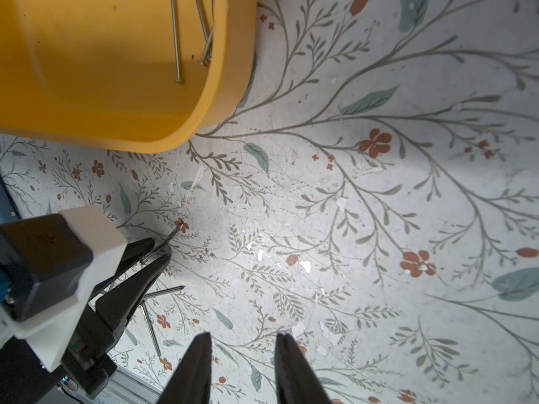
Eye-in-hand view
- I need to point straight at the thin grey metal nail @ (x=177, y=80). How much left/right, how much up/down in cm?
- Approximately 5.1 cm to the left and 8.6 cm up.
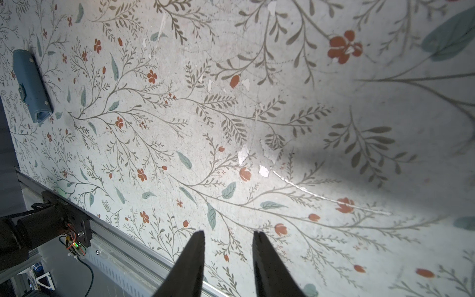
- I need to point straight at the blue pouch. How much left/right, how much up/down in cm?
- Approximately 35.2 cm to the left and 3.7 cm up.
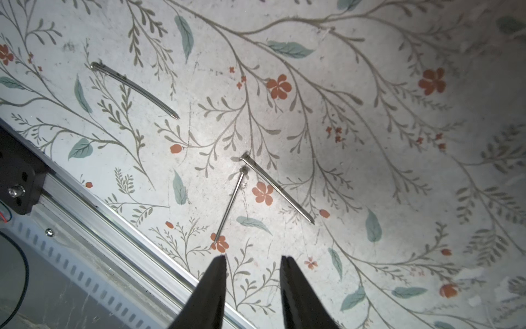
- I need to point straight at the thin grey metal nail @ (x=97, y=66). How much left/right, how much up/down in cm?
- Approximately 12.3 cm to the left and 8.5 cm up.
